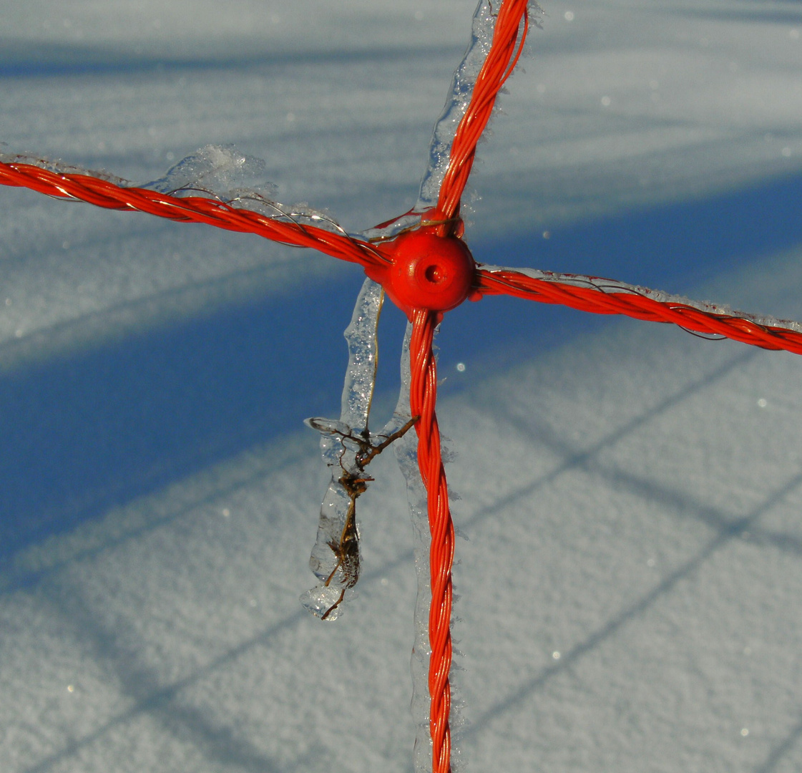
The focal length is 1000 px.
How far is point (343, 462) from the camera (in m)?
0.12
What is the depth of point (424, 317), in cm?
12.0
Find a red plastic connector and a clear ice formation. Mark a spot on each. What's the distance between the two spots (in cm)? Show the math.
Red plastic connector: at (426, 271), depth ≈ 11.7 cm
Clear ice formation: at (349, 462), depth ≈ 12.2 cm
Gap across the image ≈ 2.4 cm
Depth gap = 12.2 - 11.7 = 0.5 cm
Distance = √(gap across the image² + depth gap²) = √(2.4² + 0.5²) = 2.5 cm
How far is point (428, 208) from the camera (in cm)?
12.2
